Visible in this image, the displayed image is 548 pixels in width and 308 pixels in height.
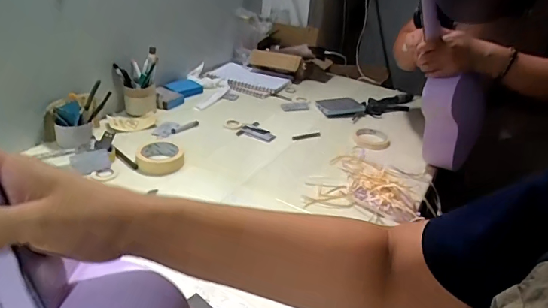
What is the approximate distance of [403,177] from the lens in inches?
35.84

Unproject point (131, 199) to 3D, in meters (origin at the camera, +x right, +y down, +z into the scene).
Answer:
(-0.088, 0.028, 0.260)

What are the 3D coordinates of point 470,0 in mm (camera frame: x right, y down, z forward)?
(438, -342, 934)

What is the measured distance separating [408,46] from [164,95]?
666mm

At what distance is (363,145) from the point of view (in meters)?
1.027

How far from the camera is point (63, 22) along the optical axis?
962 mm

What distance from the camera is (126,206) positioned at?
0.834 feet

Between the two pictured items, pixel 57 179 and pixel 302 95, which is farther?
pixel 302 95

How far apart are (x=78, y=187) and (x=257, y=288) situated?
0.472ft

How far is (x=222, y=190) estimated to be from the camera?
0.851 metres

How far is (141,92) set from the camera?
1.058m

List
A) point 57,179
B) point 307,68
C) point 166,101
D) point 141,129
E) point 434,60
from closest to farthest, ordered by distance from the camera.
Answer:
point 57,179 < point 434,60 < point 141,129 < point 166,101 < point 307,68

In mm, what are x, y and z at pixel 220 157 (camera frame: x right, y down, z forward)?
(-121, 8, 941)

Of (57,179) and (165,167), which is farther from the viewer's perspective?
(165,167)

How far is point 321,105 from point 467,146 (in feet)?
1.379

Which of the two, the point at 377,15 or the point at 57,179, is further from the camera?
the point at 377,15

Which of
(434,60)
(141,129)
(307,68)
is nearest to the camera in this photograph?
(434,60)

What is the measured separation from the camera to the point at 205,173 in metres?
0.892

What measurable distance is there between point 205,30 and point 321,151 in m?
0.639

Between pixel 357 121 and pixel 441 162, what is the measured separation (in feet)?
0.905

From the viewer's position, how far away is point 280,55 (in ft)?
4.320

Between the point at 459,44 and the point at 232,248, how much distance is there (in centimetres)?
64.4

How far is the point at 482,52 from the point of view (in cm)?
75.0
